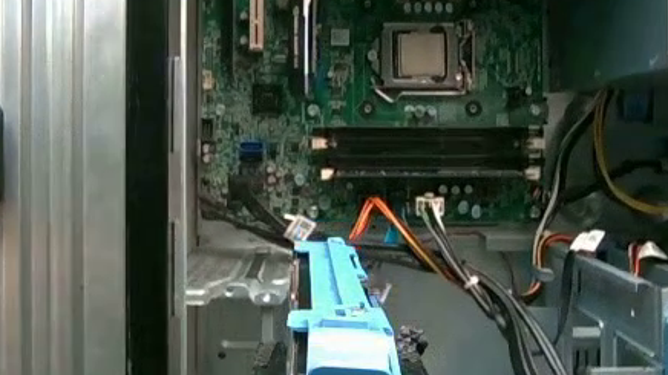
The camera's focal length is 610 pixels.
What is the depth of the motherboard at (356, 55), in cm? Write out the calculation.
Real size ≈ 24.3 cm
Edges: (203, 53), (543, 58)
Size in the image = √((543 - 203)² + (58 - 53)²) = 340 px
Distance = focal length × real size / size in the image = 610 × 24.3 / 340 = 43.6 cm
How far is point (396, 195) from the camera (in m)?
0.419
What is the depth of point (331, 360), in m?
0.118
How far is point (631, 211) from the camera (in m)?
0.430
